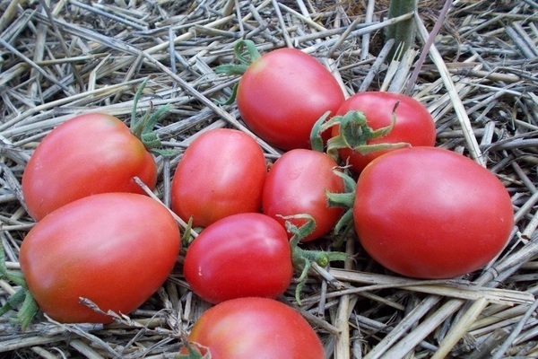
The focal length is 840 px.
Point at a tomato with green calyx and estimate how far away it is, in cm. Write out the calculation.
Position in the image: (99, 256)
Opposite edges: (27, 283), (176, 225)
Span in the image = √((176 − 27)² + (283 − 225)²) = 160 px
Physical span ≈ 7.4 cm
Distance = focal length × physical span / span in the image = 840 × 7.4 / 160 = 38.9 cm
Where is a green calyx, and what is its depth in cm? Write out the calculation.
Position in the image: (351, 134)
Opposite edges: (310, 133), (409, 144)
Span in the image = √((409 − 310)² + (144 − 133)²) = 100 px
Physical span ≈ 5.0 cm
Distance = focal length × physical span / span in the image = 840 × 5.0 / 100 = 42.0 cm
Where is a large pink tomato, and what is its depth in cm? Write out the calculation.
Position in the image: (430, 212)
Opposite edges: (355, 199), (513, 226)
Span in the image = √((513 − 355)² + (226 − 199)²) = 160 px
Physical span ≈ 7.3 cm
Distance = focal length × physical span / span in the image = 840 × 7.3 / 160 = 38.3 cm
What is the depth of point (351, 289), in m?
0.405
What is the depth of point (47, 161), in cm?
42.5
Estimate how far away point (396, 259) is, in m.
0.391
